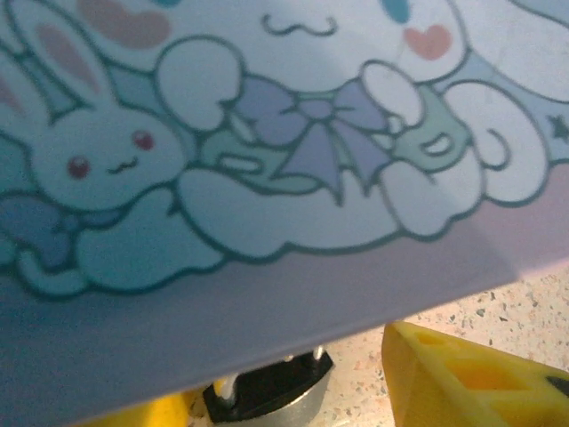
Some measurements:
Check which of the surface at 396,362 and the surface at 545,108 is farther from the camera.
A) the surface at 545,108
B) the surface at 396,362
B) the surface at 396,362
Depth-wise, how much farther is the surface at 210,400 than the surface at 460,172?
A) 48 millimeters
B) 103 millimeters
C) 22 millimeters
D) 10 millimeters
A) 48 millimeters
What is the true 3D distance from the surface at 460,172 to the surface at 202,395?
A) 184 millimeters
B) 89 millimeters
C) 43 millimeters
B) 89 millimeters
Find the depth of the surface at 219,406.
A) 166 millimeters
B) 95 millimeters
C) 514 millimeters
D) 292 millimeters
B) 95 millimeters
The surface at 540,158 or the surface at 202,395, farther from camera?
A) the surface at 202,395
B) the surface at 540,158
A) the surface at 202,395
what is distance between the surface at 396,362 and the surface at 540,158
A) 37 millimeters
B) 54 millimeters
B) 54 millimeters
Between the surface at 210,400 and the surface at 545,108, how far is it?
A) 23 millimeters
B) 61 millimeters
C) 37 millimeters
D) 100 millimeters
D) 100 millimeters
